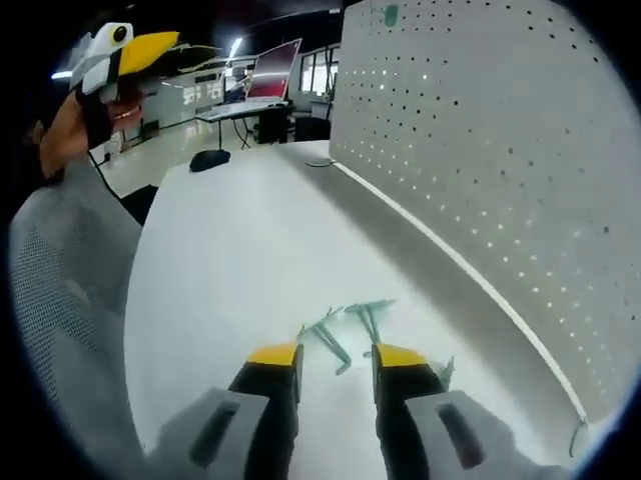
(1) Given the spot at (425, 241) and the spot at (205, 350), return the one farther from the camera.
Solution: the spot at (425, 241)
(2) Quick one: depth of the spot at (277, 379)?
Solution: 7.5 centimetres
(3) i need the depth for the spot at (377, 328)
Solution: 16.2 centimetres
